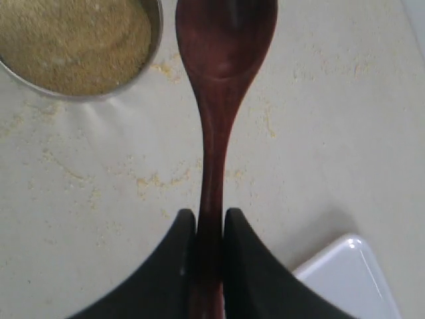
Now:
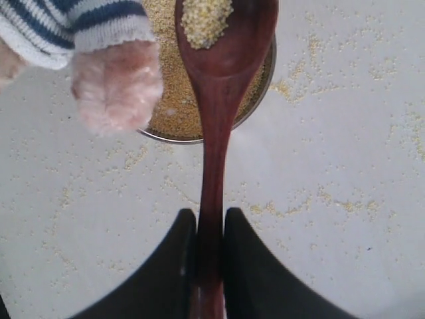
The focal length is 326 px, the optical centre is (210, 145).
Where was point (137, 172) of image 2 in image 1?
[10, 144]
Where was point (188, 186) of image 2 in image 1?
[70, 159]
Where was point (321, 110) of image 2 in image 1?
hidden
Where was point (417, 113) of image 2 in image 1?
[267, 102]
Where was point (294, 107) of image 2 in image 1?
[176, 89]
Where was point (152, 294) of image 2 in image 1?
on the gripper
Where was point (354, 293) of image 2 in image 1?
hidden
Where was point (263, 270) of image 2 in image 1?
on the gripper
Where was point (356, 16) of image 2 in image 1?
hidden
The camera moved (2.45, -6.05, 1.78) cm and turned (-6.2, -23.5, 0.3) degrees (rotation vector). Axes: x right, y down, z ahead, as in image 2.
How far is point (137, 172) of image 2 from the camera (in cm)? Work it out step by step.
Same point in image 1: (10, 144)
Lens distortion: small
Corrected for the turn = (10, 144) rotated by (6.2, 23.5, -0.3) degrees = (163, 111)
Parallax in y = 111 - 172 = -61 px
Pixels from centre = 111 - 145 = -34 px
Depth = (focal length * move down - pixels from centre * move ahead) / parallax = (326 * (-6.05) - (-34) * 1.78) / (-61) = (-1972.3 - (-60.52)) / (-61) = -1911.78 / (-61) = 31.3 cm
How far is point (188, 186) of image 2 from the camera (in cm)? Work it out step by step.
Same point in image 1: (70, 159)
Lens distortion: small
Corrected for the turn = (70, 159) rotated by (6.2, 23.5, -0.3) degrees = (211, 124)
Parallax in y = 124 - 186 = -62 px
Pixels from centre = 124 - 145 = -21 px
Depth = (focal length * move down - pixels from centre * move ahead) / parallax = (326 * (-6.05) - (-21) * 1.78) / (-62) = (-1972.3 - (-37.38)) / (-62) = -1934.92 / (-62) = 31.2 cm
